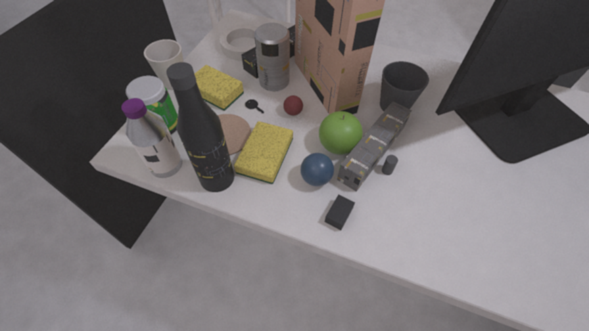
sensor-to-sponge at (218, 87) distance	640 mm
sensor-to-point (214, 75) distance	661 mm
sensor-to-bottle at (151, 139) distance	475 mm
sensor-to-monitor at (516, 62) distance	461 mm
sensor-to-can at (273, 56) distance	603 mm
sensor-to-point (587, 88) distance	1675 mm
